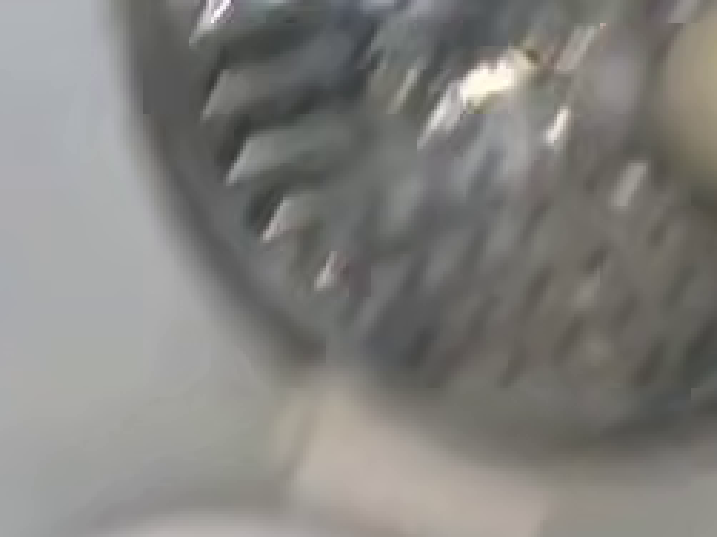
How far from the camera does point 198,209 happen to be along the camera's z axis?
321mm

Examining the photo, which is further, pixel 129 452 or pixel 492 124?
pixel 129 452

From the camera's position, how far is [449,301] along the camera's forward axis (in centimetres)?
33.7

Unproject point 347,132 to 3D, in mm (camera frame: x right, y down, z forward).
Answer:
(-3, -46, 338)

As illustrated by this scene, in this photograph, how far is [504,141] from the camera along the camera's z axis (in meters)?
0.348

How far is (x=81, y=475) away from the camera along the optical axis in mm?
447

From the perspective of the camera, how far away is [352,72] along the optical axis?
34.1cm

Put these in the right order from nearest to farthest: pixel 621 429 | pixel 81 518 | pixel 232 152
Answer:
pixel 621 429
pixel 232 152
pixel 81 518

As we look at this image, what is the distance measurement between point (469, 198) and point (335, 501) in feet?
0.621

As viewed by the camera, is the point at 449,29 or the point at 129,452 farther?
the point at 129,452

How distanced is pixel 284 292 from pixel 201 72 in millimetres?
79

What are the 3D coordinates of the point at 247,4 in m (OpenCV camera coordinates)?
(-0.037, -0.089, 0.337)

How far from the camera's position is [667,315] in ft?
1.127

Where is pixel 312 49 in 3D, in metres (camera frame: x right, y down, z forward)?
(-0.015, -0.074, 0.339)

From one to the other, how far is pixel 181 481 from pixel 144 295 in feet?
0.298

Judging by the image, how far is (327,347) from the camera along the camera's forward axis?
1.067 feet

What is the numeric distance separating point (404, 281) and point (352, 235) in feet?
0.079

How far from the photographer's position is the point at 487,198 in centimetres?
34.4

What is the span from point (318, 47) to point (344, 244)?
6.9 cm

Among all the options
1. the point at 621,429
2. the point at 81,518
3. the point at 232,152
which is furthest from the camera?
the point at 81,518

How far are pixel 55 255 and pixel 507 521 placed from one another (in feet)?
0.845

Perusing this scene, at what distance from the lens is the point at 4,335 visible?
451 mm
